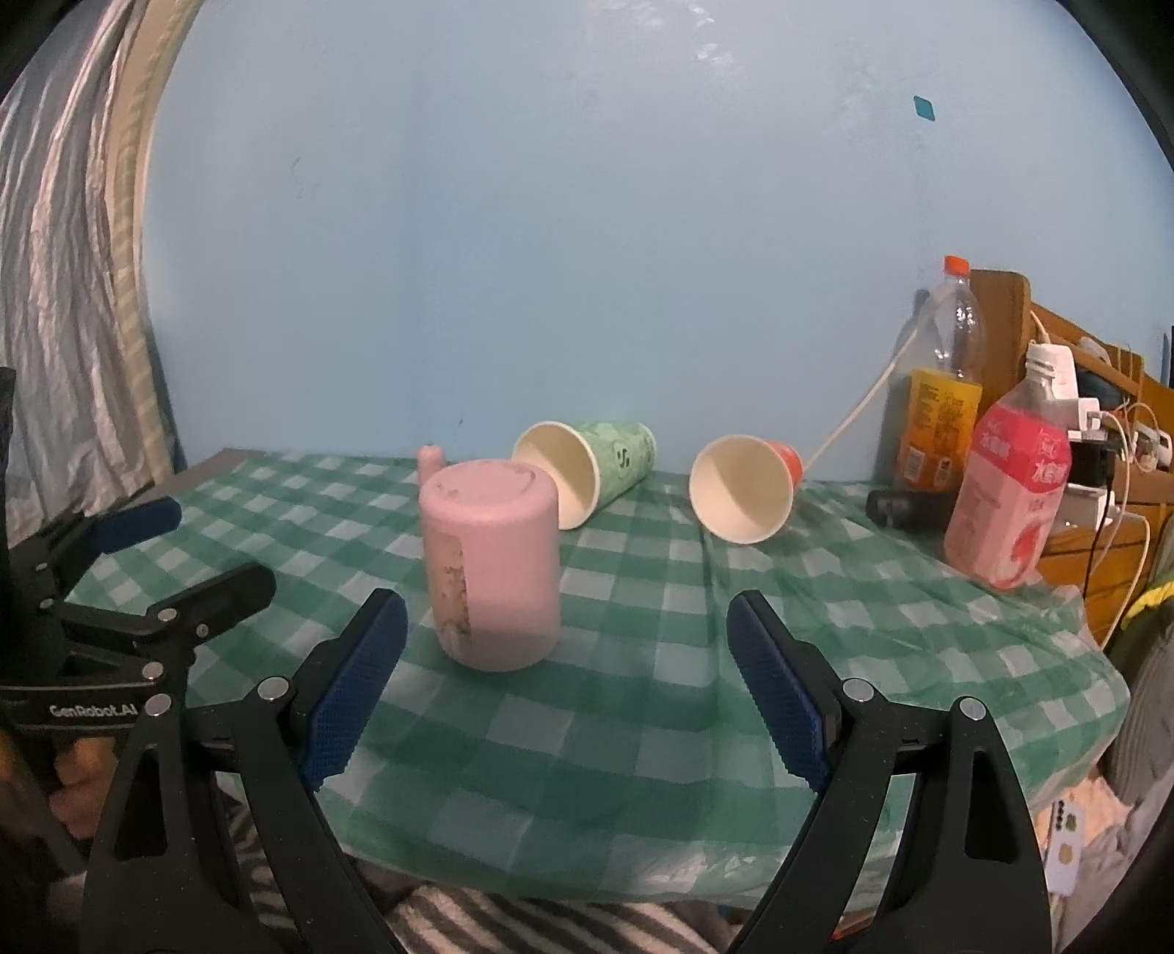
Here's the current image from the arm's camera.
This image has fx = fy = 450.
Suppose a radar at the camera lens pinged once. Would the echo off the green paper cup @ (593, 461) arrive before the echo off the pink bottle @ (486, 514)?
no
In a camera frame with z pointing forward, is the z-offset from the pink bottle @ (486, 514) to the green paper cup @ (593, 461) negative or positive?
positive
